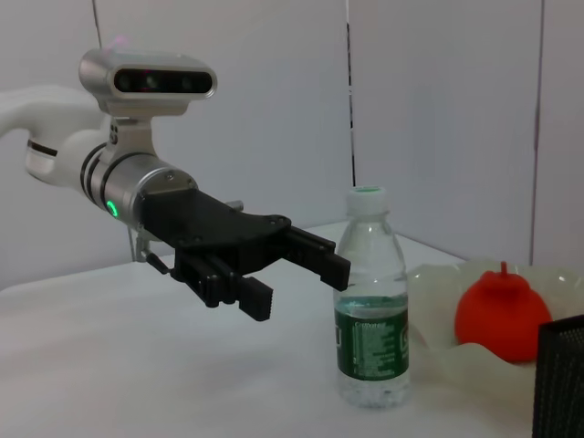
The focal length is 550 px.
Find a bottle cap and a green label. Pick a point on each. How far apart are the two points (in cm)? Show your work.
Bottle cap: at (366, 200), depth ≈ 41.3 cm
Green label: at (371, 346), depth ≈ 42.7 cm
Difference across the image ≈ 11.2 cm
Depth difference = 42.7 - 41.3 = 1.4 cm
Distance = √(difference across the image² + depth difference²) = √(11.2² + 1.4²) = 11.3 cm
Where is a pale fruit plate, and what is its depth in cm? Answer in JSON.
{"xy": [467, 365], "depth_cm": 43.5}
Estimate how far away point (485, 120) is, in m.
0.688
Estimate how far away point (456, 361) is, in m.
0.440
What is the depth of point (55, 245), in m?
0.844
